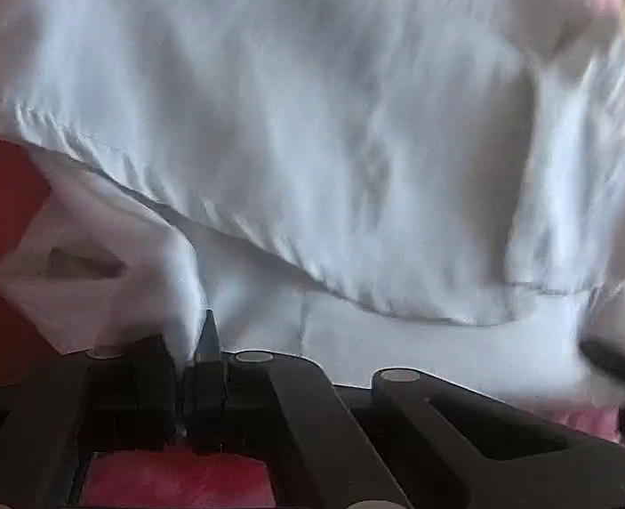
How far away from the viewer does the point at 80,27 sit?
0.422ft

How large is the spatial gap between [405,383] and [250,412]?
2.4cm

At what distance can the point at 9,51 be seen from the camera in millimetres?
119

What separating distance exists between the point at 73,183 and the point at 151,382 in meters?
0.051

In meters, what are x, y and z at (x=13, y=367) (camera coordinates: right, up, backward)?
(-0.063, -0.026, -0.130)

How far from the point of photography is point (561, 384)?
318mm

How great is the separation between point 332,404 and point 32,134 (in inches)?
3.17

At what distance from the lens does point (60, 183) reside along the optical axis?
127 millimetres

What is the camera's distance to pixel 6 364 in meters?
0.130

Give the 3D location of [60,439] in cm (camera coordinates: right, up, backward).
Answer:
(-2.9, -2.3, -7.3)

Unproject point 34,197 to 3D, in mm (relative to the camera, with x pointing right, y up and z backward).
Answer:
(-58, 11, -130)

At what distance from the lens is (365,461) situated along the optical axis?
0.076 metres

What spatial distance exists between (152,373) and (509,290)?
0.674ft

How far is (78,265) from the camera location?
12.7cm

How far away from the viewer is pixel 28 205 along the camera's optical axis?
130mm

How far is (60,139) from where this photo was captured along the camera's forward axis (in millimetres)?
127

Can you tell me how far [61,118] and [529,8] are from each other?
0.281 meters
